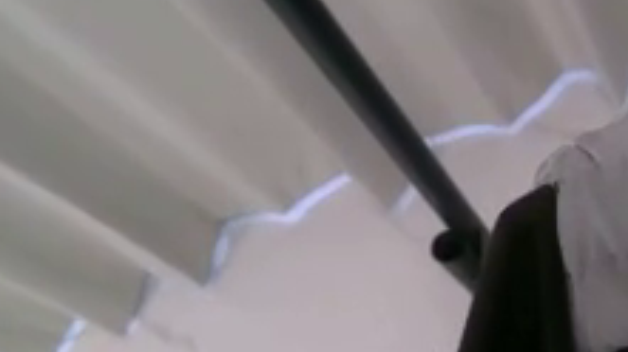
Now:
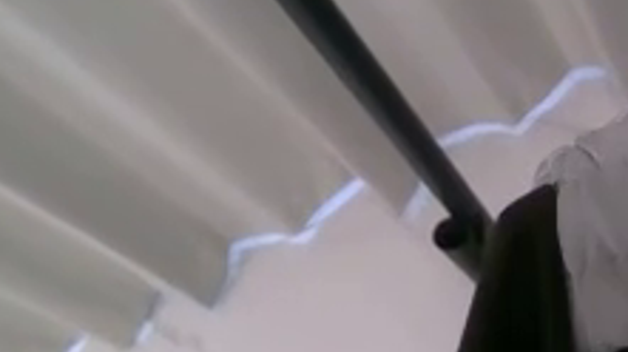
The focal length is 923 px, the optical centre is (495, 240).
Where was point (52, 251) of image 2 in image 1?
[46, 251]
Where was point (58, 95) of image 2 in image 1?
[54, 97]
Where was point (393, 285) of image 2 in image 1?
[386, 287]
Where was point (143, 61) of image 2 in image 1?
[139, 64]
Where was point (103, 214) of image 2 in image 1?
[98, 214]
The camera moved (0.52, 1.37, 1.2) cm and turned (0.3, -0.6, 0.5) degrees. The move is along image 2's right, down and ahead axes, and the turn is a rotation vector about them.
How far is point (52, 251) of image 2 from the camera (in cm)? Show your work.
In image 1: (46, 251)
Lens distortion: small
With the camera's turn undone = (46, 251) rotated by (-0.3, 0.6, -0.5) degrees = (58, 260)
Shift in y = 260 − 251 = 9 px, too small to triangulate
Estimated depth ≈ 144.0 cm
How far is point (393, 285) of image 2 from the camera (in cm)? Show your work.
In image 1: (386, 287)
Lens distortion: small
With the camera's turn undone = (386, 287) rotated by (-0.3, 0.6, -0.5) degrees = (396, 293)
Shift in y = 293 − 285 = 8 px, too small to triangulate
Estimated depth ≈ 151.2 cm
